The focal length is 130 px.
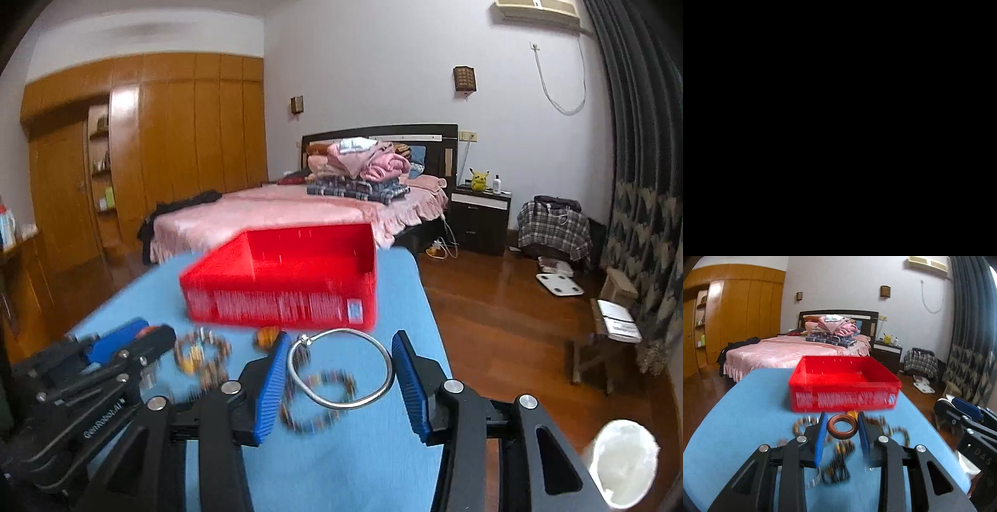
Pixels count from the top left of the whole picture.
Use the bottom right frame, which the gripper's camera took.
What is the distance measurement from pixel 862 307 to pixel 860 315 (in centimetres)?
19.8

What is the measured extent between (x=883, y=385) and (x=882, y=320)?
2.31m

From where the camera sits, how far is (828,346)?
1295 millimetres

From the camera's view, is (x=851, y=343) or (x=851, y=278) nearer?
(x=851, y=343)

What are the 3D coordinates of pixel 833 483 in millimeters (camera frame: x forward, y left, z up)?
(128, 9, -129)

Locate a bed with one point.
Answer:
(792, 350)

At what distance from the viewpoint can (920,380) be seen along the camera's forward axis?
178.3cm

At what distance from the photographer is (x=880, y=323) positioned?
2137mm

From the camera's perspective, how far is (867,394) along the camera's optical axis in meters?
0.25

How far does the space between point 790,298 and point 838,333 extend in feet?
8.81

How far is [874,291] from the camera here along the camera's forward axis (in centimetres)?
192.2

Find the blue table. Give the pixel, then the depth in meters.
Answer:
[749,406], 0.249 meters

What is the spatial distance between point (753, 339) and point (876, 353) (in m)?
1.95

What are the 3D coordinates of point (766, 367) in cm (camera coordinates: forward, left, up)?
(70.1, 46.3, 10.2)

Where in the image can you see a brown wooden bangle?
[842,428]

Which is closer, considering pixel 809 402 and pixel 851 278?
pixel 809 402

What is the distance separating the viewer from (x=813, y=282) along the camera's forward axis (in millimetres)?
2325

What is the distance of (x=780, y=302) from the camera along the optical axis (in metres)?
2.88

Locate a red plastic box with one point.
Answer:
(845, 384)

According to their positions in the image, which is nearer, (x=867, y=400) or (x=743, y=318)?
(x=867, y=400)

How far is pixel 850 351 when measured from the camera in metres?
1.50
